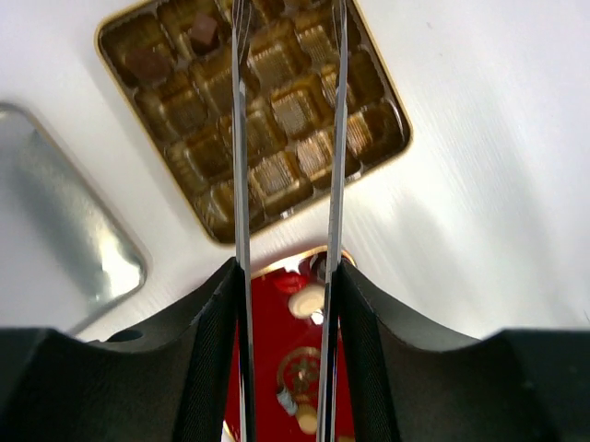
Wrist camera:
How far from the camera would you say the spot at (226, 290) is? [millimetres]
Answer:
106 millimetres
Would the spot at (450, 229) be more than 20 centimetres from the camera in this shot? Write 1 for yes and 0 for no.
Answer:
1
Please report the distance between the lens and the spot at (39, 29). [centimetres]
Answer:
28.2 centimetres
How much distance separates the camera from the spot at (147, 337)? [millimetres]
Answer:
69 millimetres
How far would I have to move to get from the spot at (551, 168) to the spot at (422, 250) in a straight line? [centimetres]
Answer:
15.9 centimetres
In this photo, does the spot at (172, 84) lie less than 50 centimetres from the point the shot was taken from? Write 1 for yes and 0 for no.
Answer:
1
